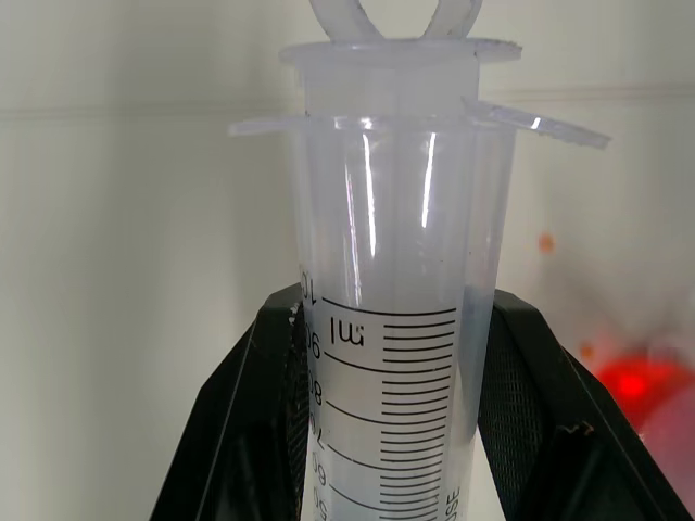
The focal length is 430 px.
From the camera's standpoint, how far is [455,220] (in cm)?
7.1

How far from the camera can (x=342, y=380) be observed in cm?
8.0

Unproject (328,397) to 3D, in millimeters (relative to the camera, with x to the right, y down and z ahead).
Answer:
(-3, 26, 83)

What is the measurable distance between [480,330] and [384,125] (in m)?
0.04

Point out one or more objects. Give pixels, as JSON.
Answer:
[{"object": "clear plastic syringe barrel", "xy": [396, 327]}, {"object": "red liquid", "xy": [641, 384]}]

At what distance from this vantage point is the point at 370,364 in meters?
0.08

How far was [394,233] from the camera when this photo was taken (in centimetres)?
7.0

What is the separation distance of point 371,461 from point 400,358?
24 millimetres

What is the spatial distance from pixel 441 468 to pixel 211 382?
0.05m

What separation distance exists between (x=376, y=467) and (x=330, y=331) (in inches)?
1.15

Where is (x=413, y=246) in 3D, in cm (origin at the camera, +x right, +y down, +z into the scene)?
(1.1, -0.3, 7.0)

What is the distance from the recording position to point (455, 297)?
74mm

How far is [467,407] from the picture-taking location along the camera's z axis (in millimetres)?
83

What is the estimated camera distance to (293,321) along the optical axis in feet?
0.27

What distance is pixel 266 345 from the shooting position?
0.07m
